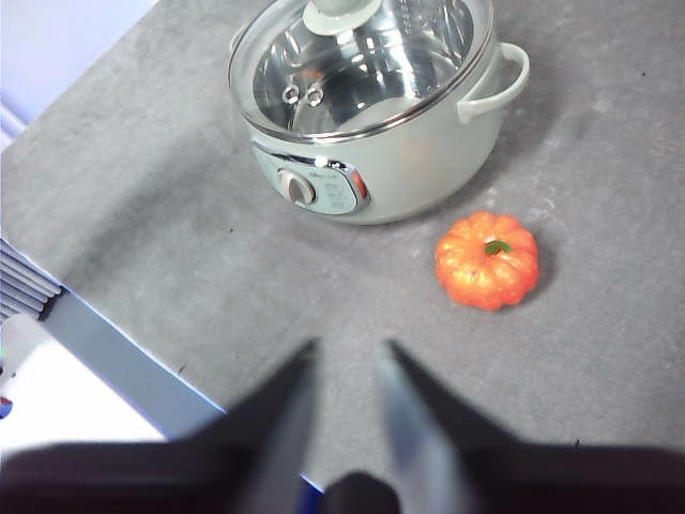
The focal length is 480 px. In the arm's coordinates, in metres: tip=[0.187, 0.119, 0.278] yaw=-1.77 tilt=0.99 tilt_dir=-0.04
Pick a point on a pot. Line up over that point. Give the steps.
Pot: at (396, 161)
Spot straight below the gripper: (436, 495)
Offset right in the image ≈ 0.000 m
Offset up in the image ≈ 0.229 m
Image right, in the arm's axes = (cos(yaw), sin(yaw)) = (cos(-1.77), sin(-1.77)) = (-0.198, -0.980)
Image up, in the arm's axes = (-sin(yaw), cos(yaw)) = (0.980, -0.198)
Move = offset right × image right + offset up × image up = 0.000 × (-0.198, -0.980) + 0.229 × (0.980, -0.198) = (0.224, -0.045) m
New position = tip + move = (0.187, 0.119) + (0.224, -0.045) = (0.411, 0.074) m
Length of the move = √(0.224² + (-0.045)²) = 0.228 m
Already lined up (within 0.02 m)? 0.228 ≥ 0.02, so no
